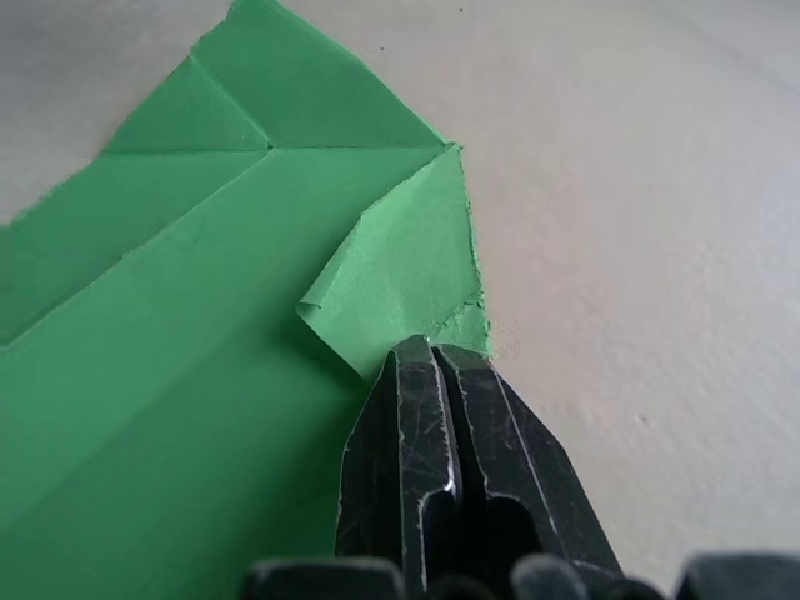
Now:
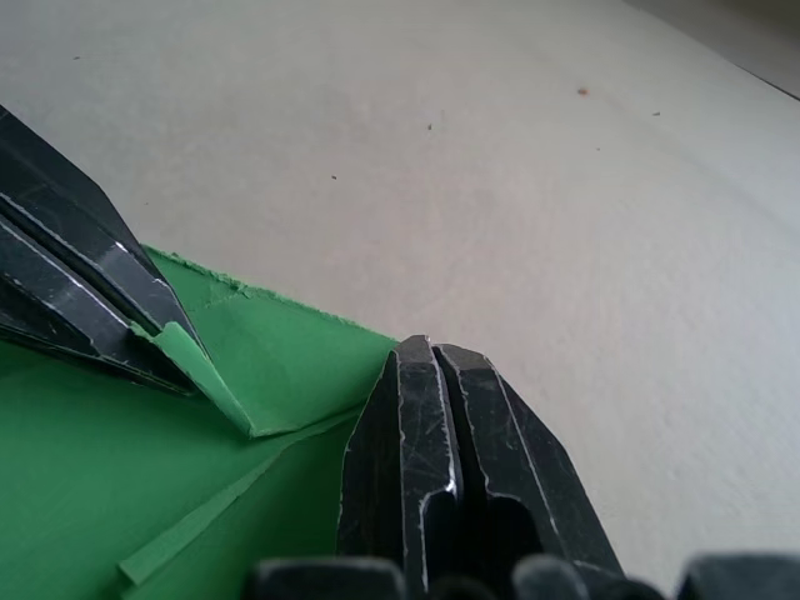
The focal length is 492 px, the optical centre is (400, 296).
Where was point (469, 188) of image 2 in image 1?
[492, 64]
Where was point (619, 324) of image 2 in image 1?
[613, 158]
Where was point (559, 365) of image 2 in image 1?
[561, 186]
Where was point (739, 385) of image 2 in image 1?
[712, 200]
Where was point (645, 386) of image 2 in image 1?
[632, 200]
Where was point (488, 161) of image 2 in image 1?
[509, 45]
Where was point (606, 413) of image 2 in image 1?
[598, 217]
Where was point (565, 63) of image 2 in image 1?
out of view
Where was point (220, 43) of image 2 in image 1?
out of view
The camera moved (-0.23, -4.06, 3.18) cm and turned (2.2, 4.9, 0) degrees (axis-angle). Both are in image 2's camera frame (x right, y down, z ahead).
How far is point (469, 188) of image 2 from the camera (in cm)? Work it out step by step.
Match in image 1: (492, 64)
Lens distortion: small
With the camera's turn undone = (492, 64) rotated by (-2.2, -4.9, 0) degrees = (448, 89)
Disparity in y = 89 - 188 = -99 px
Pixels from centre = 89 - 296 = -207 px
Depth = (focal length · move down - pixels from centre · move ahead) / disparity = (492 · (-4.06) - (-207) · 3.18) / (-99) = (-1997.52 - (-658.26)) / (-99) = -1339.26 / (-99) = 13.5 cm
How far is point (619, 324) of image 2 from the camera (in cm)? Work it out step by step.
Match in image 1: (613, 158)
Lens distortion: small
With the camera's turn undone = (613, 158) rotated by (-2.2, -4.9, 0) degrees = (563, 182)
Disparity in y = 182 - 324 = -142 px
Pixels from centre = 182 - 296 = -114 px
Depth = (focal length · move down - pixels from centre · move ahead) / disparity = (492 · (-4.06) - (-114) · 3.18) / (-142) = (-1997.52 - (-362.52)) / (-142) = -1635 / (-142) = 11.5 cm
